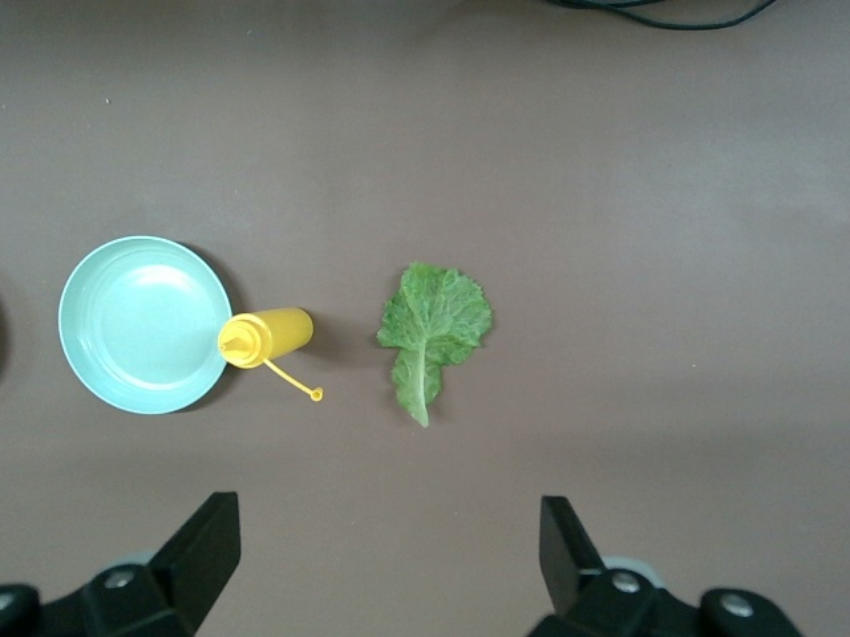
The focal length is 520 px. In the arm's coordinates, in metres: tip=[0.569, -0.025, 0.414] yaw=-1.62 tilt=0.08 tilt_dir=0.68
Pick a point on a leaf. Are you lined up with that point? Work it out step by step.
Leaf: at (438, 317)
Going straight down, the gripper lands at: (434, 354)
Offset right in the picture ≈ 0.006 m
Offset up in the picture ≈ 0.040 m
Picture right, in the arm's axes = (cos(yaw), sin(yaw)) = (cos(-1.62), sin(-1.62)) = (-0.049, -0.999)
Picture up, in the arm's axes = (-sin(yaw), cos(yaw)) = (0.999, -0.049)
Move = offset right · picture right + offset up · picture up = 0.006 · (-0.049, -0.999) + 0.040 · (0.999, -0.049) = (0.040, -0.008) m
New position = tip + move = (0.569, -0.025) + (0.040, -0.008) = (0.609, -0.033) m
Distance to move = √(0.040² + (-0.008)²) = 0.041 m
Lined up (within 0.02 m)? 0.041 ≥ 0.02, so no
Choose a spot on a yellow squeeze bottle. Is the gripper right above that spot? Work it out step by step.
Yellow squeeze bottle: at (258, 337)
Going straight down, the gripper lands at: (434, 354)
Offset right in the picture ≈ -0.145 m
Offset up in the picture ≈ 0.033 m
Picture right, in the arm's axes = (cos(yaw), sin(yaw)) = (cos(-1.62), sin(-1.62)) = (-0.049, -0.999)
Picture up, in the arm's axes = (-sin(yaw), cos(yaw)) = (0.999, -0.049)
Move = offset right · picture right + offset up · picture up = -0.145 · (-0.049, -0.999) + 0.033 · (0.999, -0.049) = (0.040, 0.143) m
New position = tip + move = (0.569, -0.025) + (0.040, 0.143) = (0.609, 0.118) m
Distance to move = √(0.040² + 0.143²) = 0.148 m
Lined up (within 0.02 m)? 0.148 ≥ 0.02, so no
